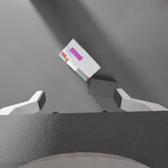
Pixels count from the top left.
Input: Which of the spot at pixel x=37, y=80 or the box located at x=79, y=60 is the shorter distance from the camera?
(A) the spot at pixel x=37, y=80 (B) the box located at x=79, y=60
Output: (B)
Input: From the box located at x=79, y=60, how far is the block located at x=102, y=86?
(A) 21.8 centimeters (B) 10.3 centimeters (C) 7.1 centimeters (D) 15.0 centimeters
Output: (C)
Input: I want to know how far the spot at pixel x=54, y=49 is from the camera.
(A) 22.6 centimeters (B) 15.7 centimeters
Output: (A)
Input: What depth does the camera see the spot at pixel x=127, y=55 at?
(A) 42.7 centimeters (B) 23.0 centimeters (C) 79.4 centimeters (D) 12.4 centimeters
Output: (B)
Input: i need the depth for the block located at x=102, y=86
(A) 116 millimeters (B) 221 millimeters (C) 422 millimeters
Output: (B)
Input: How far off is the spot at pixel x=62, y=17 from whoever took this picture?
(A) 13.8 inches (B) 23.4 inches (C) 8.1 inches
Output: (C)
